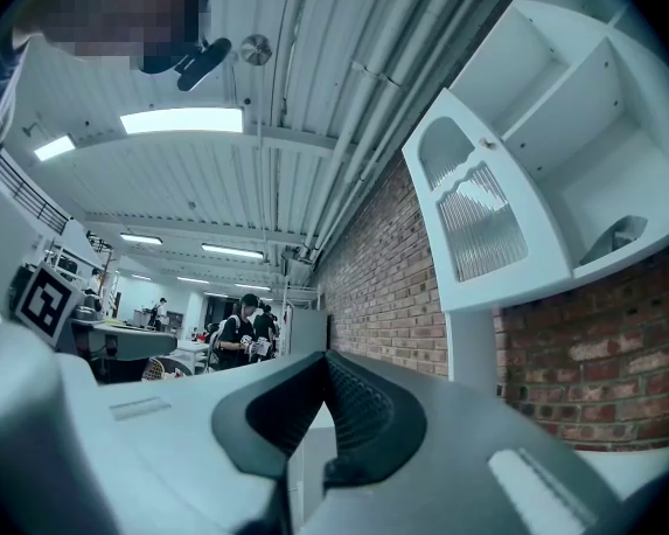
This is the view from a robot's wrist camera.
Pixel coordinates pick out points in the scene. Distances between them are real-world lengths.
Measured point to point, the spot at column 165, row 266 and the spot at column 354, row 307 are 15.0 ft apart.
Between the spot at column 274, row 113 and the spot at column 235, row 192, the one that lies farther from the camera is the spot at column 235, row 192.
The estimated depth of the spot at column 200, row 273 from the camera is 11.3 ft.
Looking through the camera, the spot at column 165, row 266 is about 10.7 ft away.
